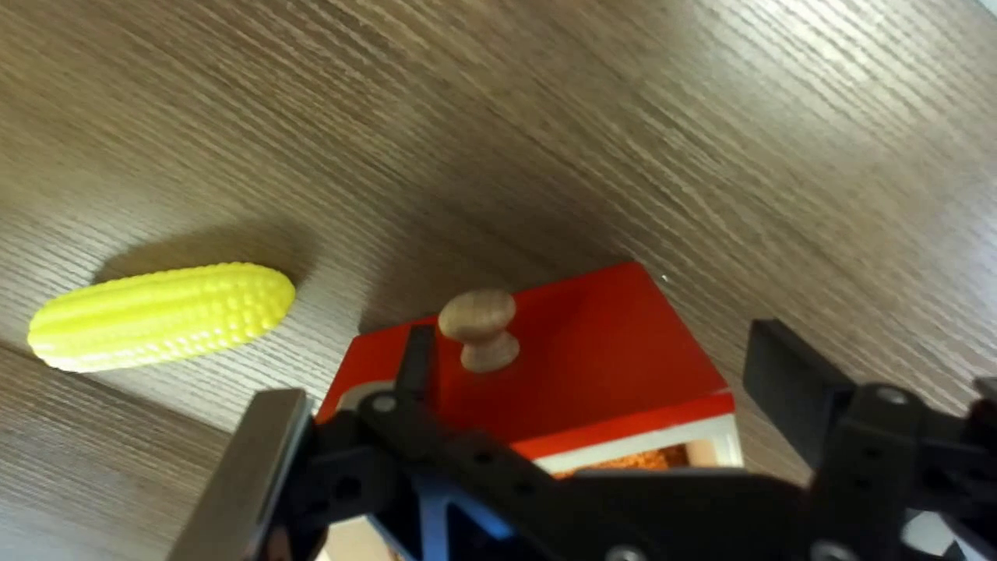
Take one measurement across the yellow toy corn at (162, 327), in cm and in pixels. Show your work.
Actual size ≈ 3.2 cm
Edges: (154, 273), (168, 361)
Apparent size = √((168 − 154)² + (361 − 273)²) = 89 px
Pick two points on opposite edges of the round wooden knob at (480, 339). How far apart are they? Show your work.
Actual size ≈ 2.5 cm
Edges: (474, 291), (485, 372)
Apparent size = √((485 − 474)² + (372 − 291)²) = 82 px
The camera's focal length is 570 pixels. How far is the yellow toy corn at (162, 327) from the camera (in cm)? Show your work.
Depth = focal length × actual size / apparent size = 570 × 3.2 / 89 = 20.5 cm
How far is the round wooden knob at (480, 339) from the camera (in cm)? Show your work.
Depth = focal length × actual size / apparent size = 570 × 2.5 / 82 = 17.4 cm
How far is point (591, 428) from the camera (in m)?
0.139
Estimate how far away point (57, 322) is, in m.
0.197
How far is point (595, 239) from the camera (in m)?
0.214
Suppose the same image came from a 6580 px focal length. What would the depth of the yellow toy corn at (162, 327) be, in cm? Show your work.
Depth = focal length × actual size / apparent size = 6580 × 3.2 / 89 = 236.6 cm
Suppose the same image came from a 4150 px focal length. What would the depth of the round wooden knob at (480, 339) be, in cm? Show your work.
Depth = focal length × actual size / apparent size = 4150 × 2.5 / 82 = 126.5 cm
